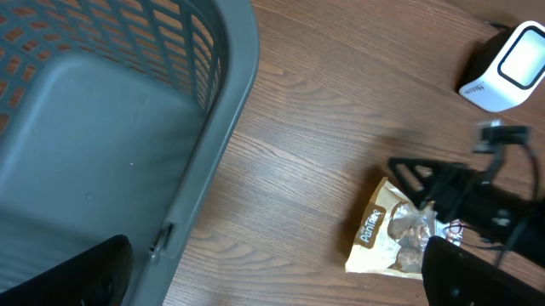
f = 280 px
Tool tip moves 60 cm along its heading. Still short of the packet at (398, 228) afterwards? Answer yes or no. no
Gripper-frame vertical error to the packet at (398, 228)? down: 22.2 cm
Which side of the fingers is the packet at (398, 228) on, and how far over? right: 19.4 cm
